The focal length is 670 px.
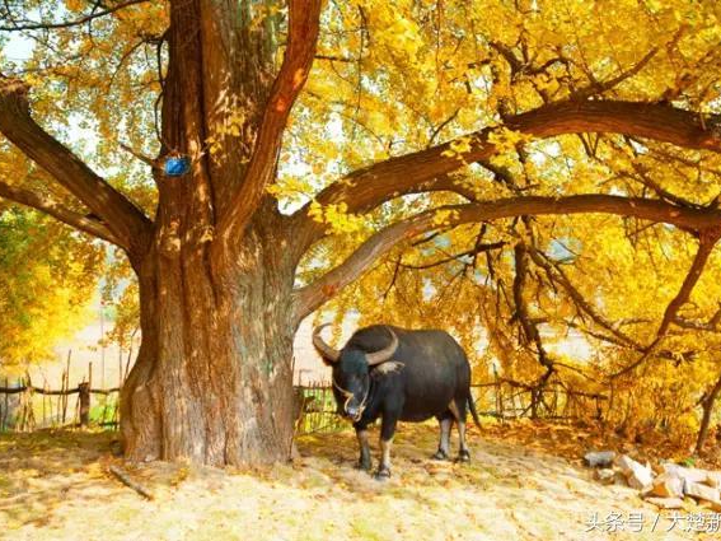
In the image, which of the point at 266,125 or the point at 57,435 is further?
the point at 57,435

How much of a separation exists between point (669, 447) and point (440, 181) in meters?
5.41

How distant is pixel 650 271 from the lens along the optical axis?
34.2 ft

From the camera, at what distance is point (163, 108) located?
7.95 meters

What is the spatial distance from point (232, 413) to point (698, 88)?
5.68 metres

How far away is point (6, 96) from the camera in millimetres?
7323

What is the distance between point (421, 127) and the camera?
8.94 meters

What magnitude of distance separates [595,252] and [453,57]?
17.2 ft

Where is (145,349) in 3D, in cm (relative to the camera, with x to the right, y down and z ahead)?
(-245, 90, 773)

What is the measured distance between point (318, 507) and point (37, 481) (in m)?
2.70

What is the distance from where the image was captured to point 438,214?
24.6 feet

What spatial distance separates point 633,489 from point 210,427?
489cm

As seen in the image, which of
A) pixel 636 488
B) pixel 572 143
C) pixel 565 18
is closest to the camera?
pixel 565 18

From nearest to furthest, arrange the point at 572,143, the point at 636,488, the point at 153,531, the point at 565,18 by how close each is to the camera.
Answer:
the point at 153,531
the point at 565,18
the point at 636,488
the point at 572,143

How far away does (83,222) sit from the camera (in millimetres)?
7397

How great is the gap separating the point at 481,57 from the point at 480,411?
7.47 metres

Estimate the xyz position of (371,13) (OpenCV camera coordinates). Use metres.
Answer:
(0.09, -1.96, 5.15)

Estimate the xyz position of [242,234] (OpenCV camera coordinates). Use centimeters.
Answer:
(-126, -38, 721)

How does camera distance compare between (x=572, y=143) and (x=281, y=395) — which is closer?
(x=281, y=395)

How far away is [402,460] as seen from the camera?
813 centimetres

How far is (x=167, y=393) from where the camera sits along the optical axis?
7.13m

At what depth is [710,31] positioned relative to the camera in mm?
6136
